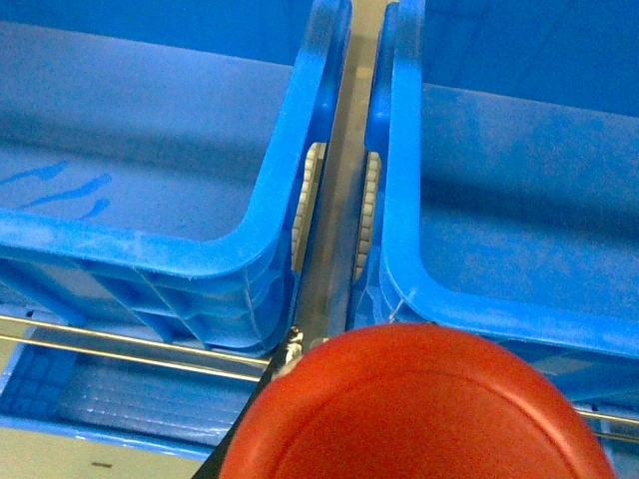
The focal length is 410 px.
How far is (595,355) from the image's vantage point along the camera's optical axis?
16.1cm

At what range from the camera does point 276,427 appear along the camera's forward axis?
0.188 feet

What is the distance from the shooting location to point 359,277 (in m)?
0.286

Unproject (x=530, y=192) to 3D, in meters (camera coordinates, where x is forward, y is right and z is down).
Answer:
(0.379, 0.190, -0.054)

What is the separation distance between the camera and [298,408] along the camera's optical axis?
0.190 ft

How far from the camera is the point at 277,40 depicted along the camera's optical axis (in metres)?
0.400

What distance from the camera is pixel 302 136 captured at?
17.5cm

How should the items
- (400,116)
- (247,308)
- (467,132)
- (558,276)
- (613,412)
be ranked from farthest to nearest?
(467,132) → (558,276) → (613,412) → (247,308) → (400,116)

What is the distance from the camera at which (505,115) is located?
16.34 inches

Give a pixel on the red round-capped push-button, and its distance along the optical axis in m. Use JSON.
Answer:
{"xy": [419, 409], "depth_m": 0.058}

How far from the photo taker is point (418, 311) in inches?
5.52

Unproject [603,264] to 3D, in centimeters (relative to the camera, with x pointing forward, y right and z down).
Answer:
(34.8, 23.8, 1.3)

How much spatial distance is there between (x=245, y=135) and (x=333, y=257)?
15.9 cm

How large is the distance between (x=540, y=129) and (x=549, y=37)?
87mm

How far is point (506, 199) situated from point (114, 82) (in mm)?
402

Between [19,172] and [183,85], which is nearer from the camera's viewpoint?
[19,172]

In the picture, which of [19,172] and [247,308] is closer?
[247,308]

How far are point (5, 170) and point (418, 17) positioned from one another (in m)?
0.360
